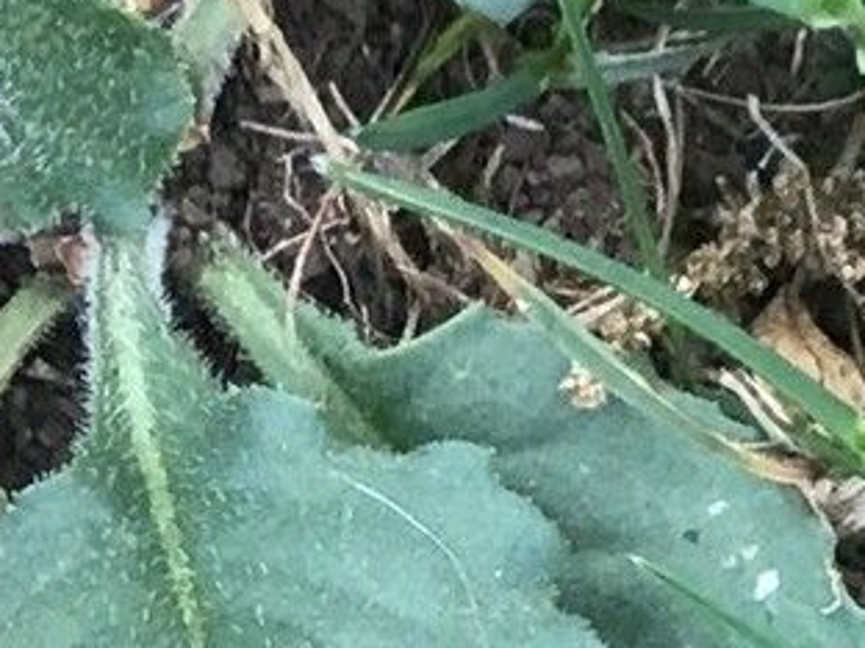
- Guess how far the green grass blade at (616, 281) is from the lens.
- 28.3 cm
